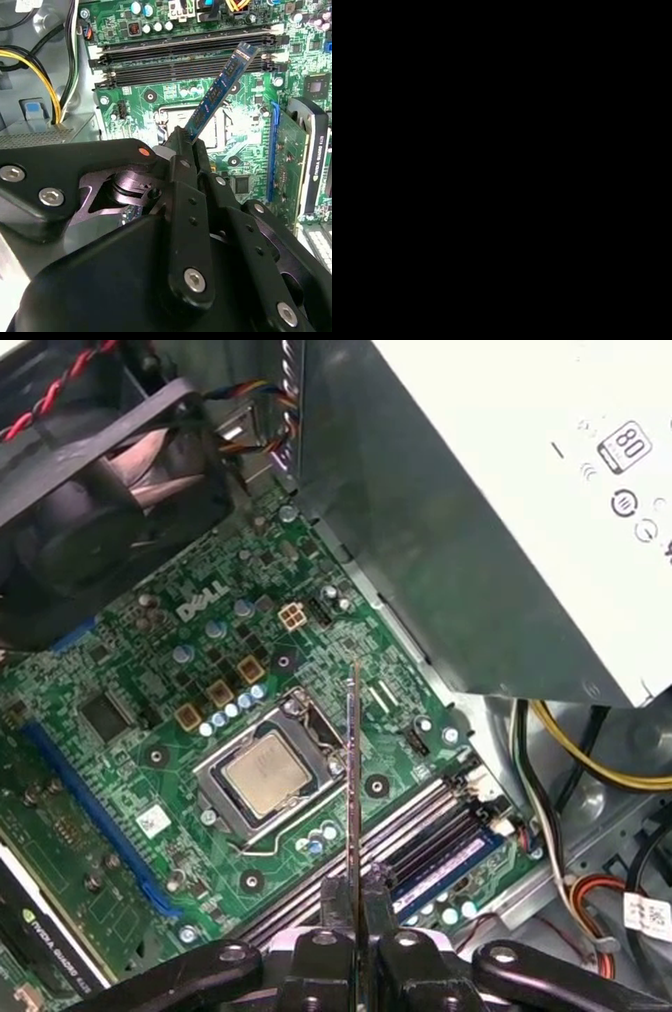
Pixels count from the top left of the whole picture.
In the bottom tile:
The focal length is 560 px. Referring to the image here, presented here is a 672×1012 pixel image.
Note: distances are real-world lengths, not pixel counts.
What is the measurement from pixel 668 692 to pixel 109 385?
0.292m

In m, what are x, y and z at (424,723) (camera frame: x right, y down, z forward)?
(0.041, 0.022, 0.261)

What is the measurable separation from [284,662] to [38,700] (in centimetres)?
11.7

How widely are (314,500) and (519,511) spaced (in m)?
0.151

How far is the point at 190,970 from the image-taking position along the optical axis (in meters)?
0.092

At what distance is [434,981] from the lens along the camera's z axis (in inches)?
3.50

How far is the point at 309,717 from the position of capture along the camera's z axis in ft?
0.866

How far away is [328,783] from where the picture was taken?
0.865 feet

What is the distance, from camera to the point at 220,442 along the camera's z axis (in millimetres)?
217

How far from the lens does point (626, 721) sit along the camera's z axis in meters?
0.293

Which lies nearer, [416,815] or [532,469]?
[532,469]

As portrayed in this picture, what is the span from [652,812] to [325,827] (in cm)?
16.8

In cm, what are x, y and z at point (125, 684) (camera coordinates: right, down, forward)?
(-10.0, 0.4, 26.0)

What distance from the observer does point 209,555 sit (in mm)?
264

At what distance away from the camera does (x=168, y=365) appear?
169mm

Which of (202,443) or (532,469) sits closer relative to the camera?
(532,469)

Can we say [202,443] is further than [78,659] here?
No
